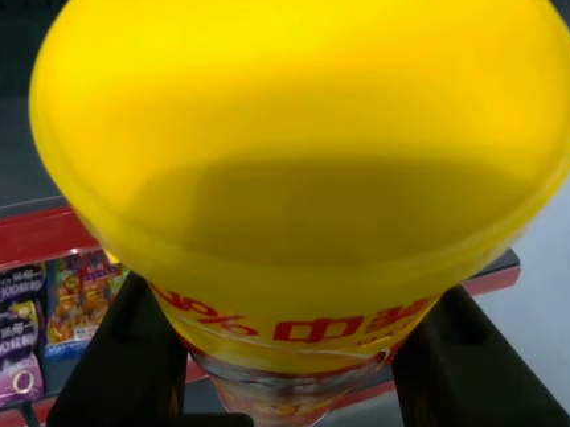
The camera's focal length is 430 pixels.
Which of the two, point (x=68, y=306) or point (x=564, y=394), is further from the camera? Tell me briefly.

Point (x=564, y=394) lies farther out.

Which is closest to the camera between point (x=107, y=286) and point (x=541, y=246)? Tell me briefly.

That's point (x=107, y=286).

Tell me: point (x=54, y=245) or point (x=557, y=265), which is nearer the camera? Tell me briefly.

Point (x=54, y=245) is in front.

